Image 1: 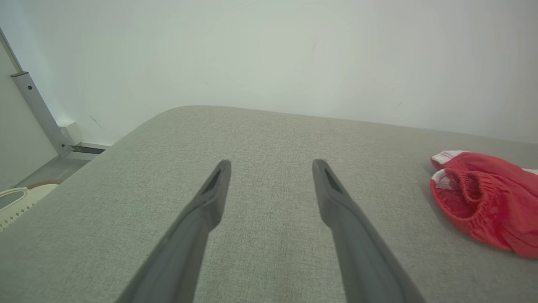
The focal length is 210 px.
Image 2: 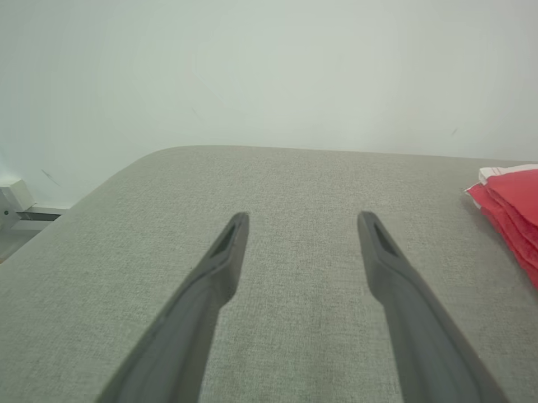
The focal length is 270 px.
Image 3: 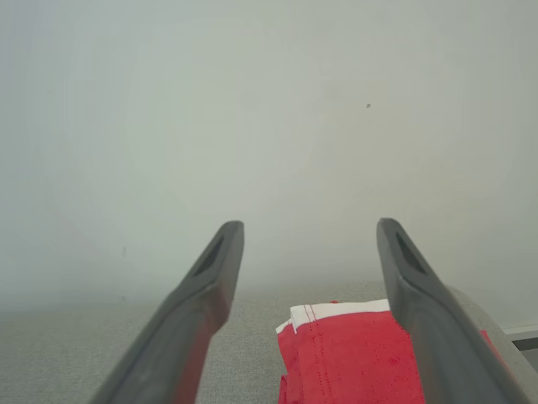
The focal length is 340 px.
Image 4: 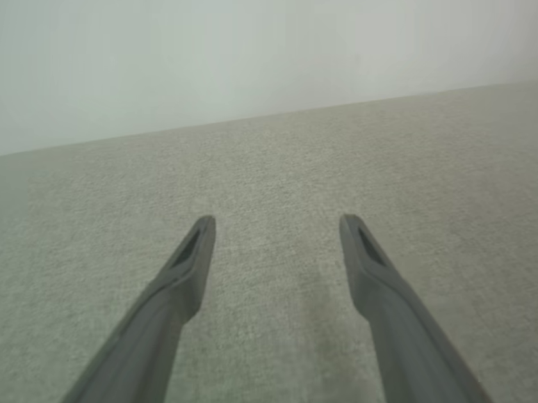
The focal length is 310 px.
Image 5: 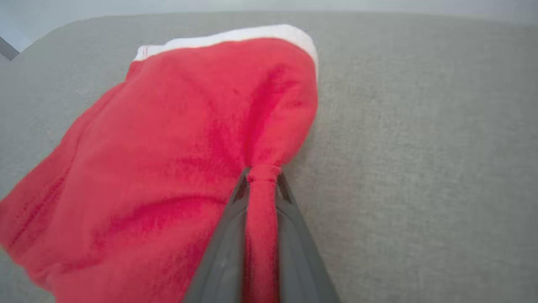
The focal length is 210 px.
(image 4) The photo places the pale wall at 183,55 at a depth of 16.3 inches.
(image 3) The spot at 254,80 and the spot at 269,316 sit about 11.8 inches from each other.
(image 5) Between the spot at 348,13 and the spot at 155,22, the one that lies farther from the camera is the spot at 155,22.
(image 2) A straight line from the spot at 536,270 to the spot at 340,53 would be 19.5 inches long.
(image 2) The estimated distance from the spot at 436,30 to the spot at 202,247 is 22.3 inches.
